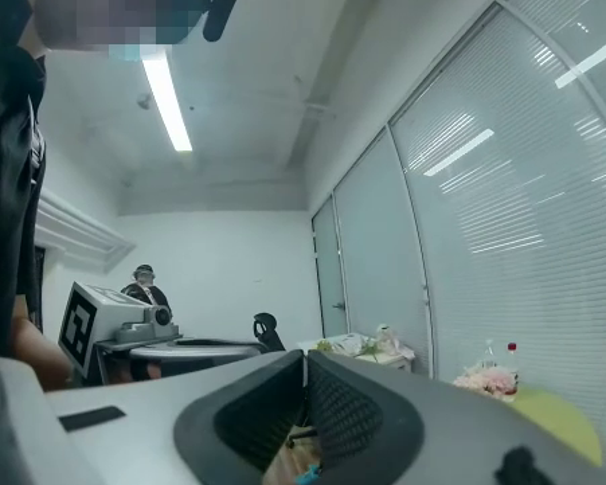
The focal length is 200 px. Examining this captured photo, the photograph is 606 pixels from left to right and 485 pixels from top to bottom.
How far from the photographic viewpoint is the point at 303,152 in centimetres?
333.6

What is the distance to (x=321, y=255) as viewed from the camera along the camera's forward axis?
2.910 m

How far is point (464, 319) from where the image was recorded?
845 millimetres

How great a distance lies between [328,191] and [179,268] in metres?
2.415

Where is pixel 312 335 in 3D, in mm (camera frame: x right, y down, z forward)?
(146, 1429, 2933)

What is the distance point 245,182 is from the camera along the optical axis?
3.266 metres

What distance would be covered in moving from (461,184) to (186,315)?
3360 mm

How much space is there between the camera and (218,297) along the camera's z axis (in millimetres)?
2781

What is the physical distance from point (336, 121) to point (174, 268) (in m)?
3.001

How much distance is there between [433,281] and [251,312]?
8.126 ft

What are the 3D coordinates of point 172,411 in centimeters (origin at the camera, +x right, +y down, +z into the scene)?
(-4.3, 5.5, 4.7)

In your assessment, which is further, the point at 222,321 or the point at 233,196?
the point at 233,196

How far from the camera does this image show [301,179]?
11.513 ft

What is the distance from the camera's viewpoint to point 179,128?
67.15 inches

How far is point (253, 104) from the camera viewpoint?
2.238 meters

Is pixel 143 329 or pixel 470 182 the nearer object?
pixel 143 329

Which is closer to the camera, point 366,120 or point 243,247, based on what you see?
point 366,120
